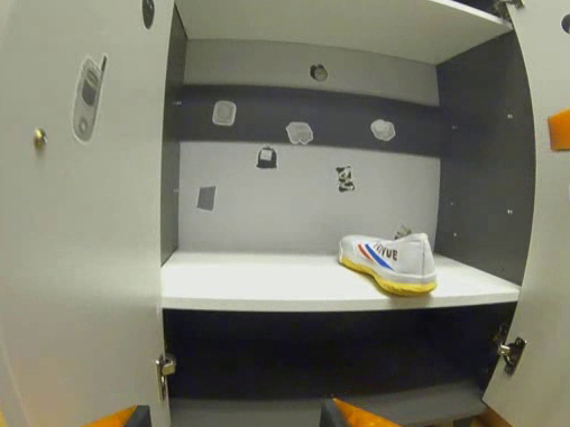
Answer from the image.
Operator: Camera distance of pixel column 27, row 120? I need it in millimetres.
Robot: Approx. 107mm.
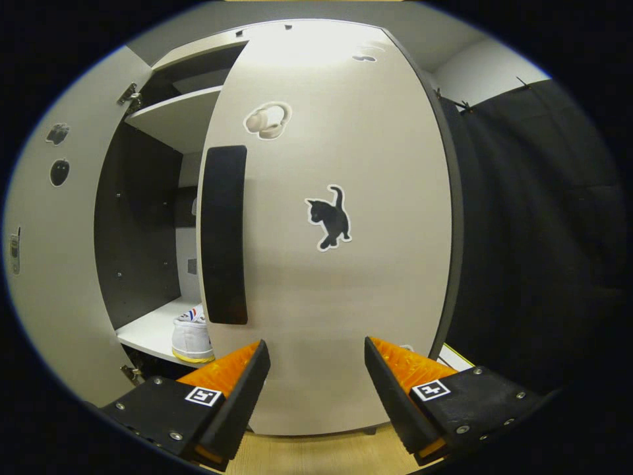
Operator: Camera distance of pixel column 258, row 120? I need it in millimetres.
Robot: Approx. 160mm.
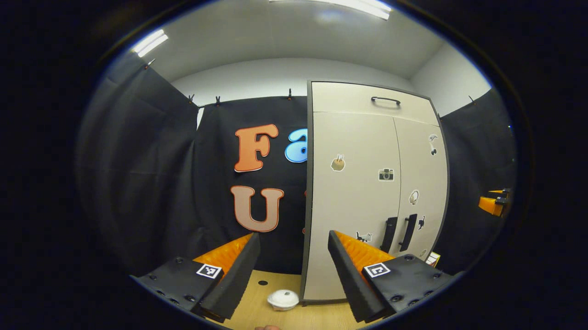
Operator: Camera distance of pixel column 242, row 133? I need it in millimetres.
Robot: Approx. 856mm.
